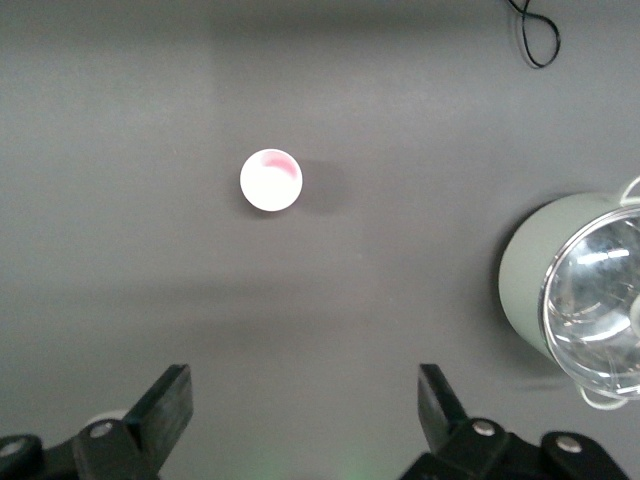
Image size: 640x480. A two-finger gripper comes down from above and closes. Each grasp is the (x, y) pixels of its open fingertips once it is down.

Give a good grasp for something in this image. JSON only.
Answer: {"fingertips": [[253, 152], [279, 212]]}

